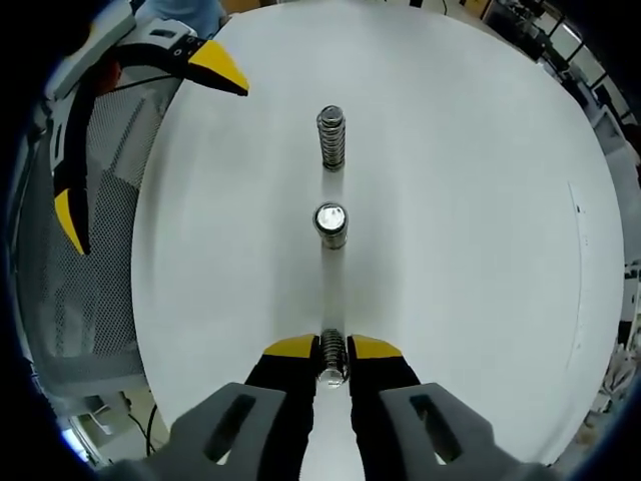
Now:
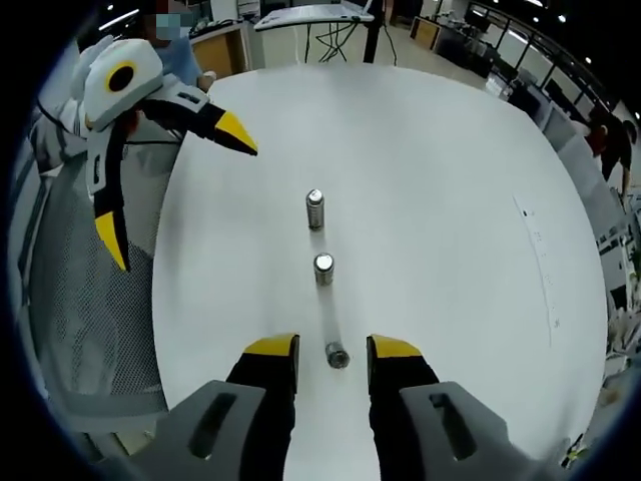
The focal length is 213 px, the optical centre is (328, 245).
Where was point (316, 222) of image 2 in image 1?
[333, 159]
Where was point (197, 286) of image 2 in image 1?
[176, 235]
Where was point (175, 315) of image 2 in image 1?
[152, 269]
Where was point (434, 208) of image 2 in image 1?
[488, 171]
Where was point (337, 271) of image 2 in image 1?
[351, 230]
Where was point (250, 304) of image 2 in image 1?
[233, 263]
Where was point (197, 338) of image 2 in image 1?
[172, 299]
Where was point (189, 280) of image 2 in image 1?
[169, 227]
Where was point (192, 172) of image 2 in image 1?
[191, 103]
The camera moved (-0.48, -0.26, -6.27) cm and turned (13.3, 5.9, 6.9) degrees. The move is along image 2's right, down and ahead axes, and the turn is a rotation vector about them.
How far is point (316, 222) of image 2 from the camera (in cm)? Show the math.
In image 1: (333, 159)
Lens distortion: small
Corrected for the turn = (333, 159) rotated by (-13.3, -5.9, -6.9) degrees = (304, 213)
Parallax in x = 304 - 316 = -12 px
Pixels from centre = 304 - 328 = -24 px
Depth = (focal length · move right - pixels from centre · move ahead) / parallax = (213 · (-0.48) - (-24) · (-6.27)) / (-12) = (-102.24 - 150.48) / (-12) = -252.72 / (-12) = 21.1 cm
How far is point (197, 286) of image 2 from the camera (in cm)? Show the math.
In image 1: (176, 235)
Lens distortion: too large to triangulate
Depth by eye ≈ 19.7 cm
